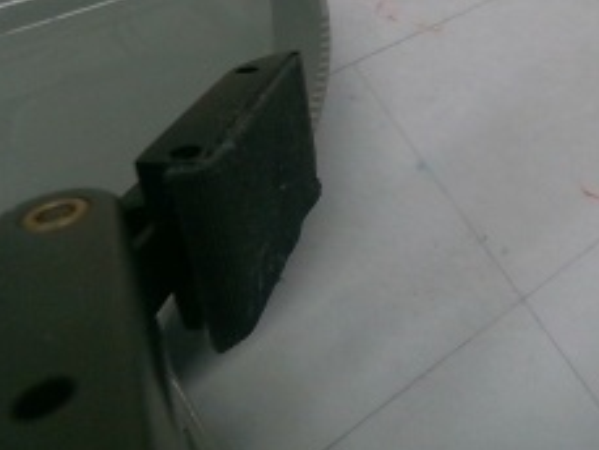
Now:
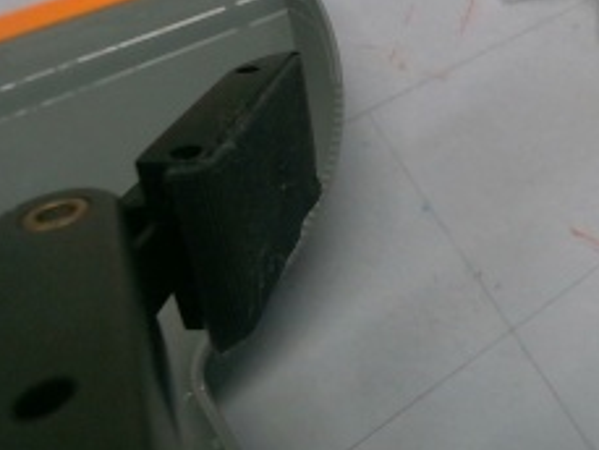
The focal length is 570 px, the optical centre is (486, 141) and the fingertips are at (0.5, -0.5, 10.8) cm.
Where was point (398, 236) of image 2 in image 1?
[391, 197]
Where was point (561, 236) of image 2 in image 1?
[571, 197]
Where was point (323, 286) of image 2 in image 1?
[305, 252]
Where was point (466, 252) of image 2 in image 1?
[469, 214]
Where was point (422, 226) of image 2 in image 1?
[417, 185]
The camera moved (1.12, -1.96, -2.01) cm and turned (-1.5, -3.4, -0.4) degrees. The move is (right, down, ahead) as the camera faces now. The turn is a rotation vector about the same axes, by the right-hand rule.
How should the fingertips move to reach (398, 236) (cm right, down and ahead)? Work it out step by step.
Same point in image 1: (391, 197)
Lens distortion: small
Without the rotation = (391, 197) rotated by (1.5, 3.4, 0.4) degrees = (425, 181)
Parallax in y = 181 - 236 = -55 px
Pixels from centre = 181 - 141 = 40 px
Depth = (focal length * move down - pixels from centre * move ahead) / parallax = (570 * (-1.96) - 40 * (-2.01)) / (-55) = (-1117.2 - (-80.4)) / (-55) = -1036.8 / (-55) = 18.9 cm
Right of the camera = (x - centre x) * depth / focal length = (398 - 486) * 18.9 / 570 = -2.9 cm
Down from the camera = (y - centre y) * depth / focal length = (236 - 141) * 18.9 / 570 = 3.1 cm
Offset = (right, down, depth) - fingertips = (-2.9, 3.1, 18.9) - (0.5, -0.5, 10.8) = (-3.4, 3.6, 8.1) cm
Between the fingers? no
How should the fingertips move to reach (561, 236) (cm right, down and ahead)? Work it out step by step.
Same point in image 1: (571, 197)
Lens distortion: small
Without the rotation = (571, 197) rotated by (1.5, 3.4, 0.4) degrees = (605, 183)
Parallax in y = 183 - 236 = -53 px
Pixels from centre = 183 - 141 = 42 px
Depth = (focal length * move down - pixels from centre * move ahead) / parallax = (570 * (-1.96) - 42 * (-2.01)) / (-53) = (-1117.2 - (-84.42)) / (-53) = -1032.78 / (-53) = 19.5 cm
Right of the camera = (x - centre x) * depth / focal length = (561 - 486) * 19.5 / 570 = 2.6 cm
Down from the camera = (y - centre y) * depth / focal length = (236 - 141) * 19.5 / 570 = 3.2 cm
Offset = (right, down, depth) - fingertips = (2.6, 3.2, 19.5) - (0.5, -0.5, 10.8) = (2.1, 3.7, 8.7) cm
Between the fingers? no
